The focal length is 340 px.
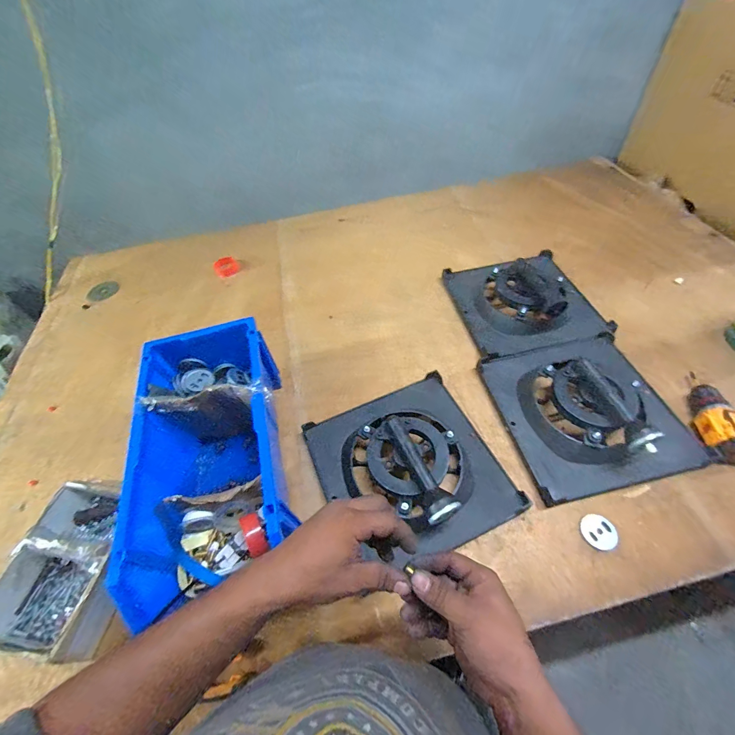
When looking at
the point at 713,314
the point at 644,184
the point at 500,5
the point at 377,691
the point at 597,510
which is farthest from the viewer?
the point at 644,184

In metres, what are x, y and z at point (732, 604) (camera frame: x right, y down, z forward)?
(1.183, 0.769, 1.114)

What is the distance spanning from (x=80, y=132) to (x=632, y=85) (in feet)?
5.18

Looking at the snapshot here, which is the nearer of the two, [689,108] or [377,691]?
[377,691]

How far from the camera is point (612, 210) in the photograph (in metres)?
1.05

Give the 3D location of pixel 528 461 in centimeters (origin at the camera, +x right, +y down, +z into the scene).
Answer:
(27.8, 16.2, 59.3)

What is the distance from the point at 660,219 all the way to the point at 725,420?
709 mm

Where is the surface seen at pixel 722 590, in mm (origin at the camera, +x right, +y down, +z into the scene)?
(1154, 725, 1117)

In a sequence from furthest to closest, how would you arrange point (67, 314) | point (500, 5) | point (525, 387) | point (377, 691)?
point (500, 5) → point (67, 314) → point (525, 387) → point (377, 691)

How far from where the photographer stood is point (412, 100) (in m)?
1.05

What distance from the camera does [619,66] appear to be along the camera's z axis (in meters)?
1.09

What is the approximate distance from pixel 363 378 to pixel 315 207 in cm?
70.3

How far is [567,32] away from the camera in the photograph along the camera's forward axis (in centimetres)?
103.6

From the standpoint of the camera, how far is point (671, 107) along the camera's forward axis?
40.87 inches

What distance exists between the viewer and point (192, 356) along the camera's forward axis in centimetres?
61.9

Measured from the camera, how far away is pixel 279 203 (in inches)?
42.28

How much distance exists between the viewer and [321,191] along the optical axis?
3.649ft

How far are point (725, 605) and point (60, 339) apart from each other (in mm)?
2083

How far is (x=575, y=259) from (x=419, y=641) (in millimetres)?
942

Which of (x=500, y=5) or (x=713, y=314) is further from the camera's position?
(x=500, y=5)

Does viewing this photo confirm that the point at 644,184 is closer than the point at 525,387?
No

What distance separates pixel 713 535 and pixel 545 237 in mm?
801

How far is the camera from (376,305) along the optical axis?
0.86 m
